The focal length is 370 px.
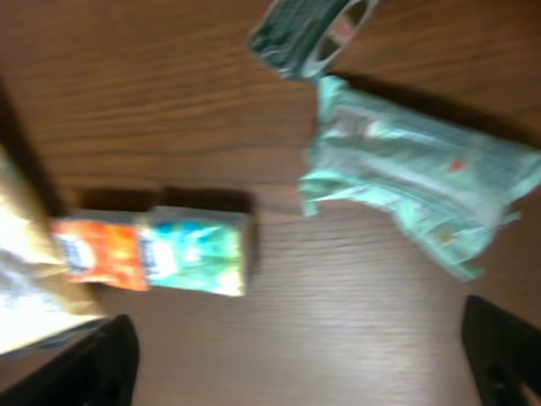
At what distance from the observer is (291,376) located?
0.287 meters

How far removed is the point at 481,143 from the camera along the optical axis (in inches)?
7.07

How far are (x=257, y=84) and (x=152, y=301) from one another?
0.197 meters

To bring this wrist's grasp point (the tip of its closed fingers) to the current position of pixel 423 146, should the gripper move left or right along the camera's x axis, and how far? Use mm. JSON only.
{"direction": "right", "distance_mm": 74}

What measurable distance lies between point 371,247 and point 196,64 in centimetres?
16.3

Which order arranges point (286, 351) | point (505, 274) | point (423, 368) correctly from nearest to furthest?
point (505, 274)
point (423, 368)
point (286, 351)

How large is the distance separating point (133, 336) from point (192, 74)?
7.31 inches

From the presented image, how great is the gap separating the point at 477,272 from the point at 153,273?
0.696 feet

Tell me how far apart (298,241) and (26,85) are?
235 mm

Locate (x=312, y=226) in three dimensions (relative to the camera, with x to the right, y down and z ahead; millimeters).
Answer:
(29, 15, 244)

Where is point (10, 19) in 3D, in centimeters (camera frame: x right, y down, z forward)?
(-18.5, -13.1, 26.7)

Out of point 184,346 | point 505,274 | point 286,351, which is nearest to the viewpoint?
point 505,274

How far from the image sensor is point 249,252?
25.8 centimetres

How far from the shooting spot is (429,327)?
24.0cm

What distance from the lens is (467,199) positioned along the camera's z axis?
0.179m

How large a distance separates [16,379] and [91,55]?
361 mm

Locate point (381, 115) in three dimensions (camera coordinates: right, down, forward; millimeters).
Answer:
(59, -46, 191)

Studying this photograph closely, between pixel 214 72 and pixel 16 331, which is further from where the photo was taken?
pixel 16 331

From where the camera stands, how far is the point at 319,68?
19.6cm

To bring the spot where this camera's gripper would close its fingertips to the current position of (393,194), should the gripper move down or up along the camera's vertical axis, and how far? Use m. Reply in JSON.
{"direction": "up", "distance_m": 0.039}

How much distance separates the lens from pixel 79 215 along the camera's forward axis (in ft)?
0.905

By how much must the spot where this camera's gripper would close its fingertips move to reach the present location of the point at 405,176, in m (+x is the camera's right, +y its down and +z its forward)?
(0.065, -0.048, 0.090)

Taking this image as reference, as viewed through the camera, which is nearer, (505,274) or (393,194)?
(393,194)

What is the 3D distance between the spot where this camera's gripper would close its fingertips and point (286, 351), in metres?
0.203

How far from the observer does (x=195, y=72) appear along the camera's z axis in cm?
23.8

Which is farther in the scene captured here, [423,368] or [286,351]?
[286,351]

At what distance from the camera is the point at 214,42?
0.228 m
